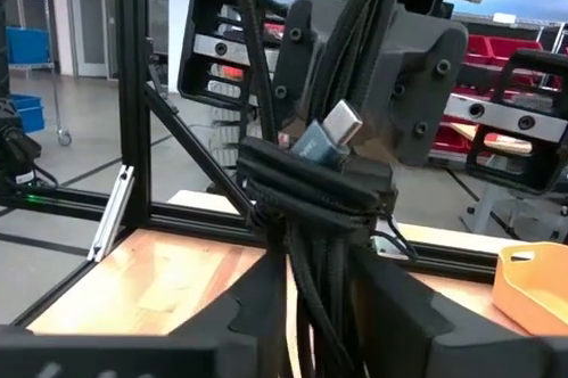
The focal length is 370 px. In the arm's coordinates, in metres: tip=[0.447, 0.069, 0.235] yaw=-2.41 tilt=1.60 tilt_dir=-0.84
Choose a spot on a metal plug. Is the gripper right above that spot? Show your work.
Metal plug: at (340, 124)
Where the gripper would land: (315, 257)
Offset right in the picture ≈ 0.002 m
Offset up in the picture ≈ -0.004 m
Picture right, in the arm's axes = (cos(yaw), sin(yaw)) = (cos(-2.41), sin(-2.41)) = (-0.744, -0.668)
Picture up, in the arm's axes = (-sin(yaw), cos(yaw)) = (0.668, -0.744)
Move = offset right × picture right + offset up × picture up = 0.002 × (-0.744, -0.668) + (-0.004) × (0.668, -0.744) = (-0.004, 0.002) m
Target = tip + move = (0.447, 0.069) + (-0.004, 0.002) = (0.443, 0.071) m
Distance to move = √((-0.004)² + 0.002²) = 0.004 m
Lined up (within 0.02 m)? 0.004 < 0.02, so yes
